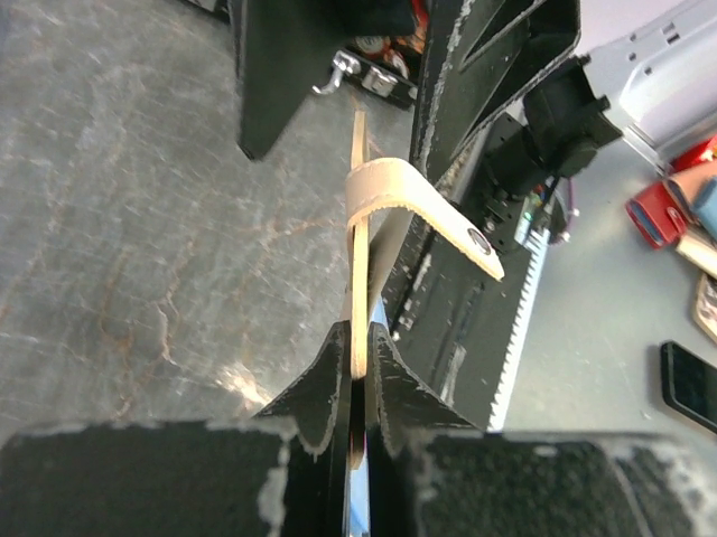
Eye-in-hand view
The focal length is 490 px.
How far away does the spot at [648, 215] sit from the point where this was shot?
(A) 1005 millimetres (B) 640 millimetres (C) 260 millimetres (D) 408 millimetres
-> (B)
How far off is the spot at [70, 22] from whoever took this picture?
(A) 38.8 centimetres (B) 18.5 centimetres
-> (A)
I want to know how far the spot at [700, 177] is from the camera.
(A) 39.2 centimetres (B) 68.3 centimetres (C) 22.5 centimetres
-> (B)
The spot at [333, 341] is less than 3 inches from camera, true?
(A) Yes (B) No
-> (B)
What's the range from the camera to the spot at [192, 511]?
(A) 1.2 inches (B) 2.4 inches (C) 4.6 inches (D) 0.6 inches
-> (A)
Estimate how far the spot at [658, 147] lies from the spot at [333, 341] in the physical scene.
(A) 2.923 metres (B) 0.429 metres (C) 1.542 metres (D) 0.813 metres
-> (D)
